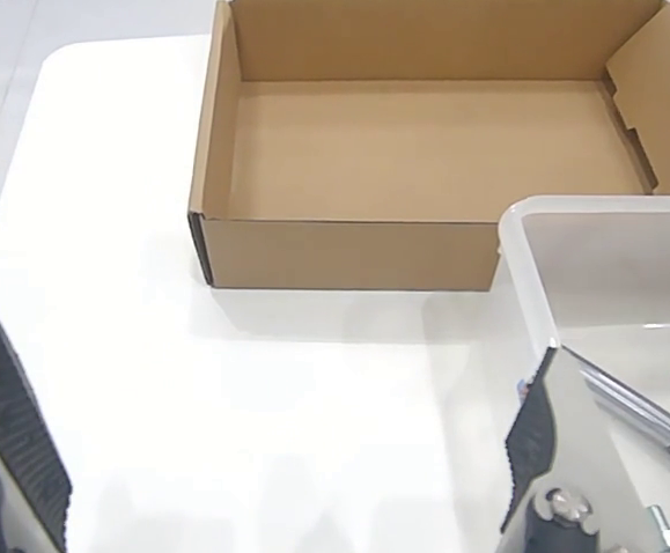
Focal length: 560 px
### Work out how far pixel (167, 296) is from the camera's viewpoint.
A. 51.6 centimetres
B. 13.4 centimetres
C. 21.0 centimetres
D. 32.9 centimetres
D

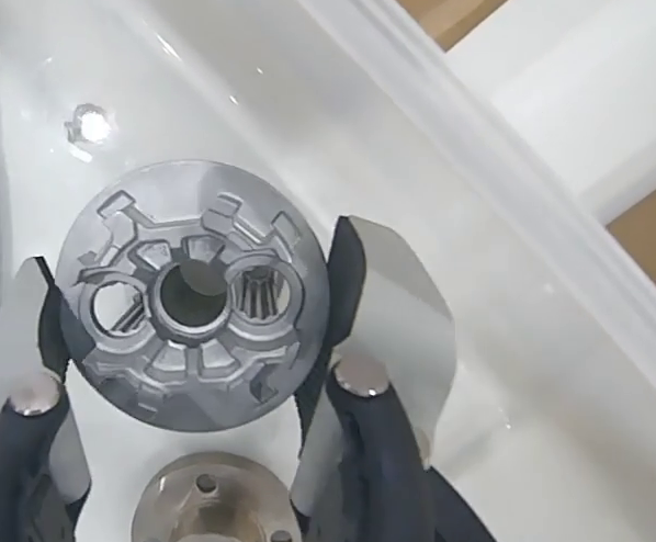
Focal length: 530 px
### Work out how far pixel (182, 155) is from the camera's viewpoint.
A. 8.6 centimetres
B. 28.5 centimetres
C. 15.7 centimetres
C

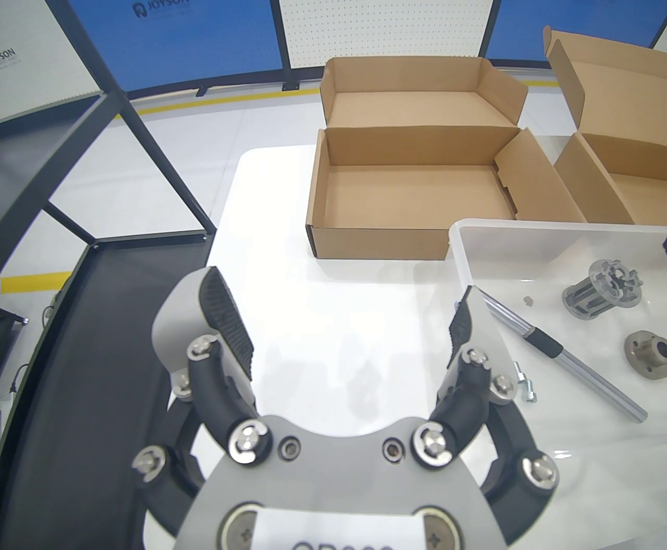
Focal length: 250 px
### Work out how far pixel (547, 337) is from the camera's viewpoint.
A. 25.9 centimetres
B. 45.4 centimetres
A

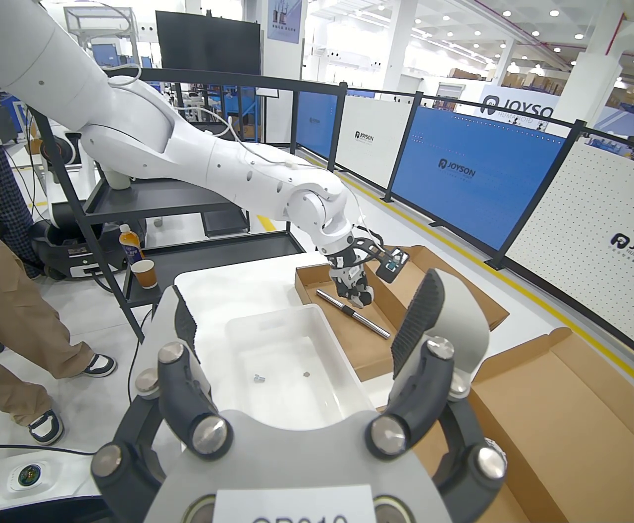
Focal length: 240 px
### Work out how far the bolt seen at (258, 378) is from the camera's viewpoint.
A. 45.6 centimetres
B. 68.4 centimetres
A

